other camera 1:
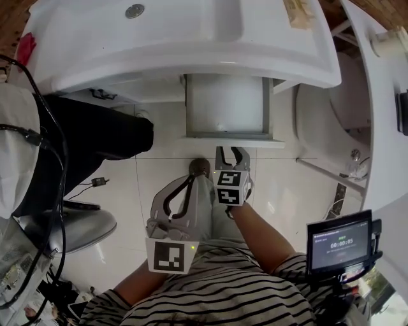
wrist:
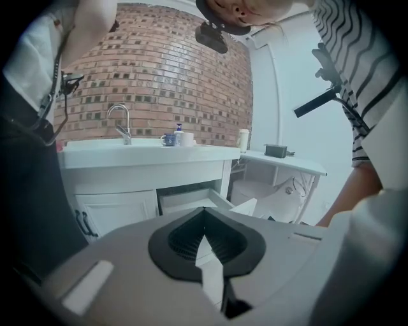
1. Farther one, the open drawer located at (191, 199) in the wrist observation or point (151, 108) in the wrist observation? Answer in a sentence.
Comparing point (151, 108) in the wrist observation and the open drawer located at (191, 199) in the wrist observation, the more distant object is point (151, 108) in the wrist observation.
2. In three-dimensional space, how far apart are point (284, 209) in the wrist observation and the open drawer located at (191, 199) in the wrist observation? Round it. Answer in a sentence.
The 3D distance between point (284, 209) in the wrist observation and the open drawer located at (191, 199) in the wrist observation comes to 59 centimetres.
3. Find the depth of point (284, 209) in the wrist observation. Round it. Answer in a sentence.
From where the picture was taken, point (284, 209) in the wrist observation is about 48 centimetres away.
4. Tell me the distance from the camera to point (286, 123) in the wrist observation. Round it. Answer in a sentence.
Point (286, 123) in the wrist observation sits 82 centimetres from the camera.
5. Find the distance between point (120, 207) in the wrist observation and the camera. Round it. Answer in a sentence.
The distance from the camera to point (120, 207) in the wrist observation is 25 centimetres.
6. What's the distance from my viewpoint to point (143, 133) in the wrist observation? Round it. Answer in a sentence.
The estimated depth of point (143, 133) in the wrist observation from the camera is 61 centimetres.
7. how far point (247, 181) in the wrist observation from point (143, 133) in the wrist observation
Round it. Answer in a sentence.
The vector from point (247, 181) in the wrist observation to point (143, 133) in the wrist observation has a length of 107 centimetres.
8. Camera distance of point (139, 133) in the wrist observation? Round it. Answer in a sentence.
The camera sees point (139, 133) in the wrist observation at a depth of 60 centimetres.
